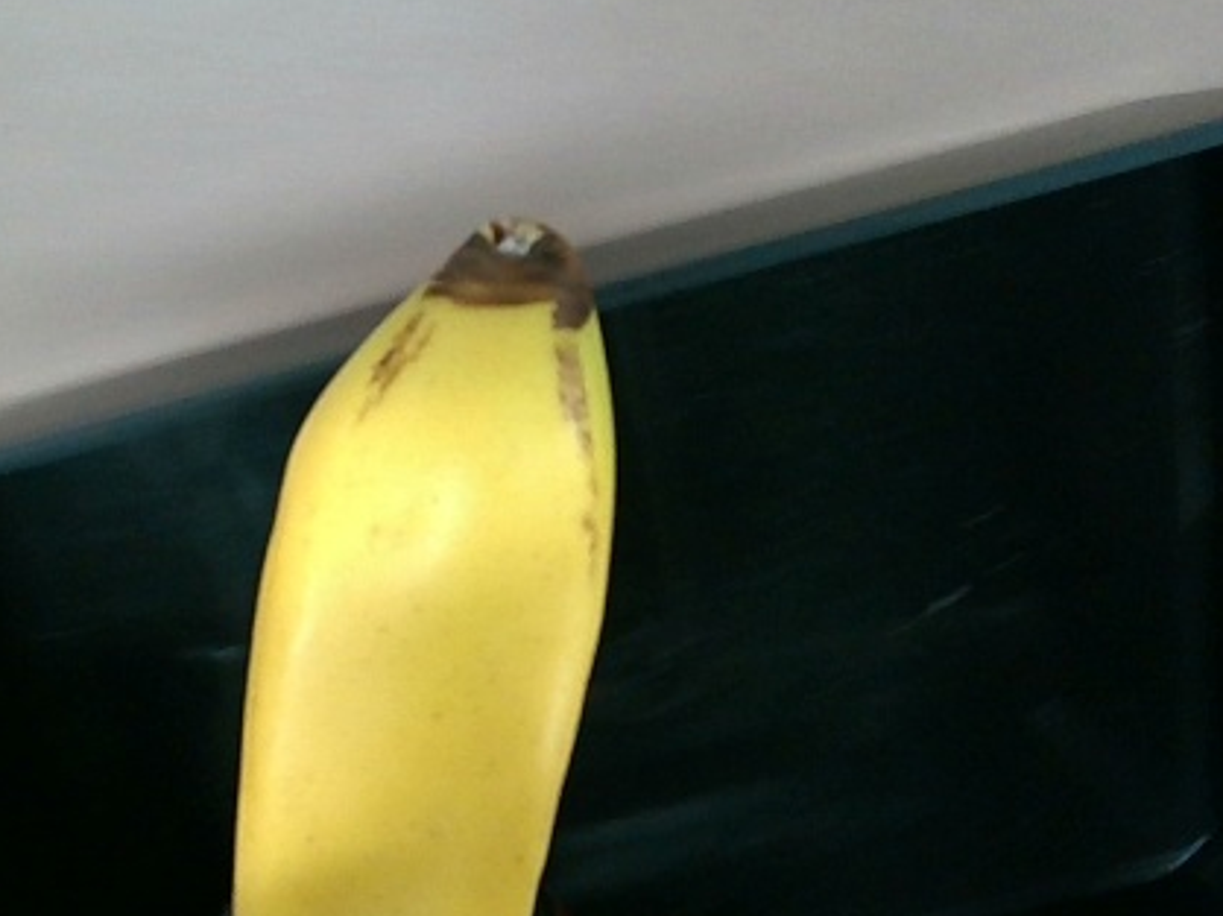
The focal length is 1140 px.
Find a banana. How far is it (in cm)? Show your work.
Position in the image: (414, 721)
Edge pixels: (247, 694), (570, 747)
Size in pixels = √((570 − 247)² + (747 − 694)²) = 327 px
Actual size ≈ 3.3 cm
Distance from the camera = focal length × actual size ÷ size in pixels = 1140 × 3.3 ÷ 327 = 11.5 cm
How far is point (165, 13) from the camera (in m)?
0.24
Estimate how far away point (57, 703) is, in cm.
29.3
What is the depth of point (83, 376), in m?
0.27
